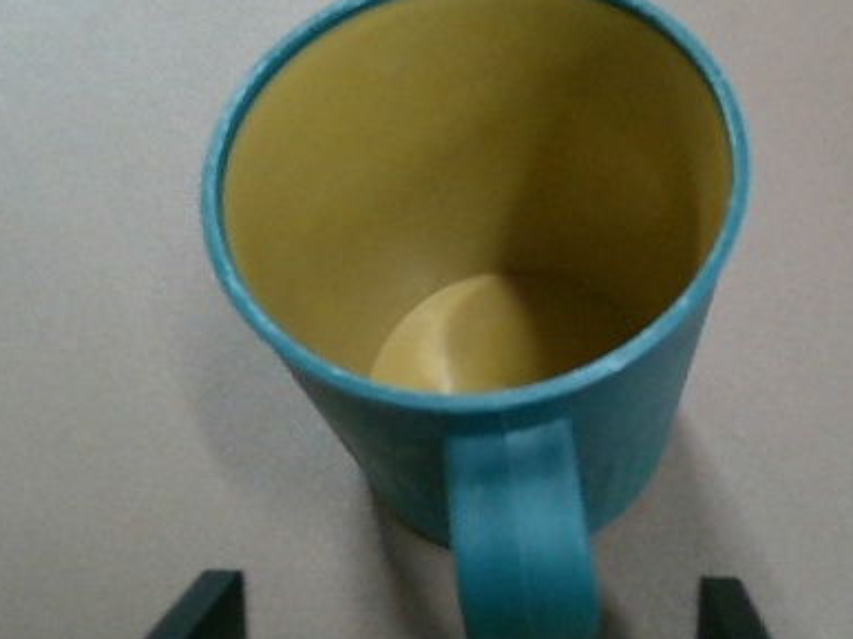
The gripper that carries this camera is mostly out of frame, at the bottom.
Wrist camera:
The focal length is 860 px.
**Distance and direction, both horizontal and vertical, from the gripper's aim to the teal mug (centimetres)? Number only. Count right and down as positive.**
(-0.2, -8.4)

